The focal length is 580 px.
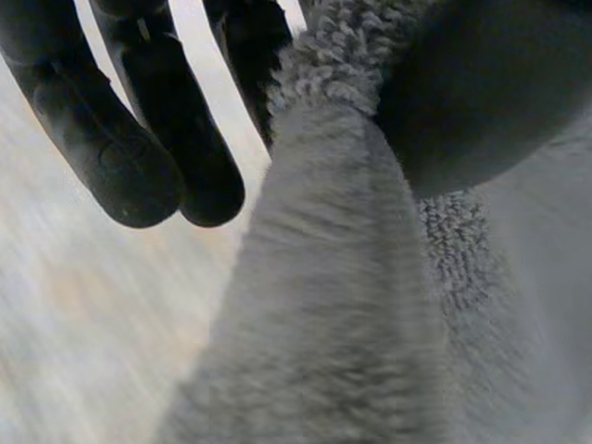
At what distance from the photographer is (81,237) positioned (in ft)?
1.83

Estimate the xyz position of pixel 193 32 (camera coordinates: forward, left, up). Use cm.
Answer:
(61.4, 10.9, 20.1)

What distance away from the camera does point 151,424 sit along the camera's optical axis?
0.53 m

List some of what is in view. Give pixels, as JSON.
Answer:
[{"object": "towel", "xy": [332, 358]}]

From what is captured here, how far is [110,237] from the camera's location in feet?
1.84

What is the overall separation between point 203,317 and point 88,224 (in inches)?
5.71

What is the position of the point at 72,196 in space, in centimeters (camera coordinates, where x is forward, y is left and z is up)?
(56.4, 21.9, 2.5)

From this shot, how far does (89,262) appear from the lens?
1.819 ft

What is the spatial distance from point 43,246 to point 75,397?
0.484ft

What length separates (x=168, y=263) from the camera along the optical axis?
56.0 cm

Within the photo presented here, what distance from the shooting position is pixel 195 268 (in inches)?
22.12

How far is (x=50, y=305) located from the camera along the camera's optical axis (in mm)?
545

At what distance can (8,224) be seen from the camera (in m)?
0.56
